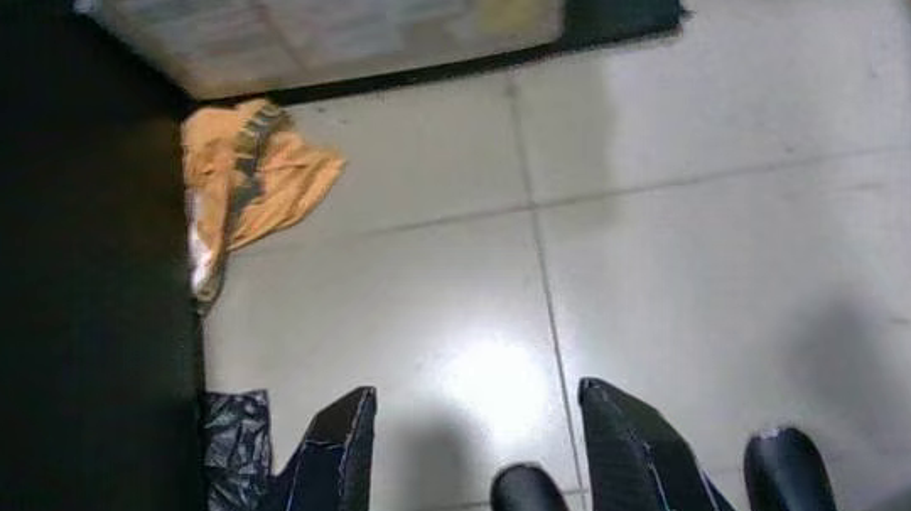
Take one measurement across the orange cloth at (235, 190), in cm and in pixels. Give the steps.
Physical span: about 13.4 cm
Endpoints: (182, 132), (272, 230)
Apparent span = sqrt((272 - 182)^2 + (230 - 132)^2) = 133 px
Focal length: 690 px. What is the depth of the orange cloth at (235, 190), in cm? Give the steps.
Distance = focal length * physical span / apparent span = 690 * 13.4 / 133 = 69.5 cm
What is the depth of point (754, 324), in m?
0.656
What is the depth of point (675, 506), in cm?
7.9
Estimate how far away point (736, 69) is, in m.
0.691
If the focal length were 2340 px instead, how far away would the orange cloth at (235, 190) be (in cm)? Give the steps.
Distance = focal length * physical span / apparent span = 2340 * 13.4 / 133 = 235.8 cm
